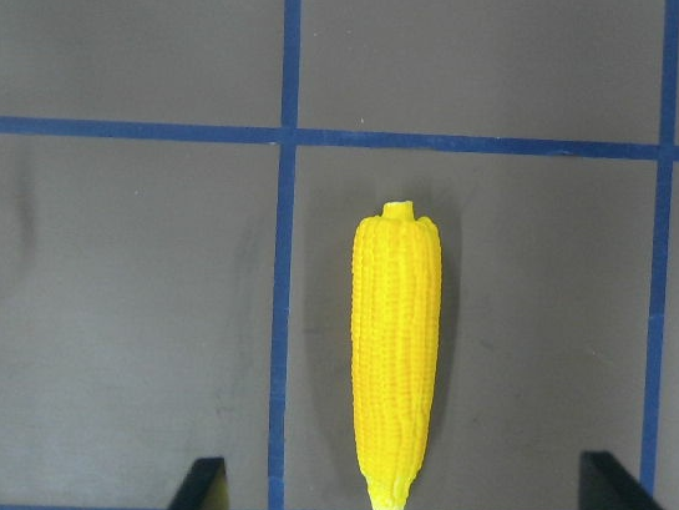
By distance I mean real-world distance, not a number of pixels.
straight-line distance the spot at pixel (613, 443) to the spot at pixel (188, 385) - 0.273m
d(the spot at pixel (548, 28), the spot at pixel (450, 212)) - 0.128m
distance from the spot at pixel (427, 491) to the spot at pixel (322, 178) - 0.209m
